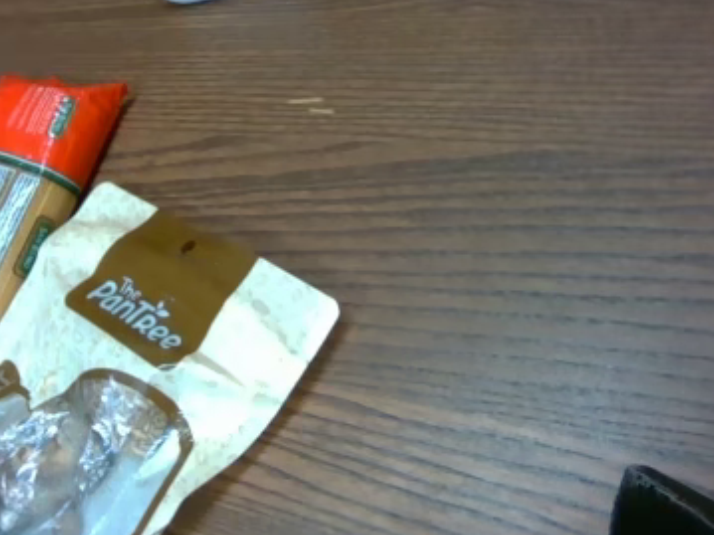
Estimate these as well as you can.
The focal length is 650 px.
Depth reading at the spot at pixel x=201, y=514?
10.6 in
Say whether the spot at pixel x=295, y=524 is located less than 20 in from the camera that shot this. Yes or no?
yes
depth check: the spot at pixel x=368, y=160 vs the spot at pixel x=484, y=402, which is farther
the spot at pixel x=368, y=160
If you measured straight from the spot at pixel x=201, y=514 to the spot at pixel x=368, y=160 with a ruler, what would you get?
7.0 in
